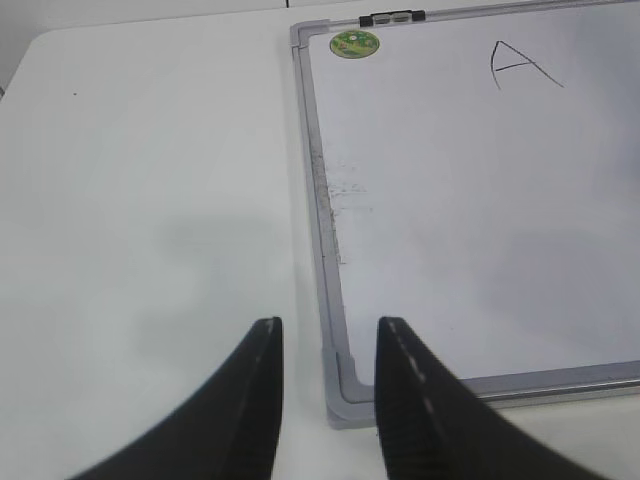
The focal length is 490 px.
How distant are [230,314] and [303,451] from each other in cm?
10.7

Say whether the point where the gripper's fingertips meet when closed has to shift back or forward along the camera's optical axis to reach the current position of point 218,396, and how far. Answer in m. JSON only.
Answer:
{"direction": "back", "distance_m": 0.039}

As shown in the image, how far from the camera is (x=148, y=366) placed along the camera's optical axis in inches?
13.10

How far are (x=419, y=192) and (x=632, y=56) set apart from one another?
28.8cm

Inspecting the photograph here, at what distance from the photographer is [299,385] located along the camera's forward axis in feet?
1.045

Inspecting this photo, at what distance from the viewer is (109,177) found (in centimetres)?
44.6

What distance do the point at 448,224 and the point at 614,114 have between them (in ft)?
0.670

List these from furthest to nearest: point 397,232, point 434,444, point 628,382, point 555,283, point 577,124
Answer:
1. point 577,124
2. point 397,232
3. point 555,283
4. point 628,382
5. point 434,444

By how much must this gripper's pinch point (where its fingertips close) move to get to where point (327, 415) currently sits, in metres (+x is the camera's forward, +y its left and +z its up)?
(0.184, -0.002, -0.087)

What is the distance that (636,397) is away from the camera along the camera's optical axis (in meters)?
0.303

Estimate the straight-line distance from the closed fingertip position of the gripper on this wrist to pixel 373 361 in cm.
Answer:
20.8

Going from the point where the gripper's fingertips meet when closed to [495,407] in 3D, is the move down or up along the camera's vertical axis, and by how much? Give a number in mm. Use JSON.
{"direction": "down", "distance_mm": 80}

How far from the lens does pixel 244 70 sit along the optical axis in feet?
1.760

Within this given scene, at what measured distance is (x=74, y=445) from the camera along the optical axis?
0.304 meters

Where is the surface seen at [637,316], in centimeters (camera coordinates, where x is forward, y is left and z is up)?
(32.7, -20.9, -6.1)

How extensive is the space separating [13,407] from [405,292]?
0.885ft

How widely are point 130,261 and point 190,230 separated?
5.1 cm

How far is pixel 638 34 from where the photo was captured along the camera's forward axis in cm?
52.2

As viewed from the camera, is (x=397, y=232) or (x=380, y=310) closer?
(x=380, y=310)

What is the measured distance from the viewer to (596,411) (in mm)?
299

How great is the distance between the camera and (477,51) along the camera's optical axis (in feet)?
1.706

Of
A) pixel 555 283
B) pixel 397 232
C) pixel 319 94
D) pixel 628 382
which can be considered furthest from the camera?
pixel 319 94

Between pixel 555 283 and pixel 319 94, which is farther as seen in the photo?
pixel 319 94

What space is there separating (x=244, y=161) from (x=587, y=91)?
330mm

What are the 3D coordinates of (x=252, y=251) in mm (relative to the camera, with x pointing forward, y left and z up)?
(387, 53, -22)

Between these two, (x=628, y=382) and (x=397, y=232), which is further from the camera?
(x=397, y=232)

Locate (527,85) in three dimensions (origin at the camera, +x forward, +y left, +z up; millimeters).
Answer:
(481, -201, 134)
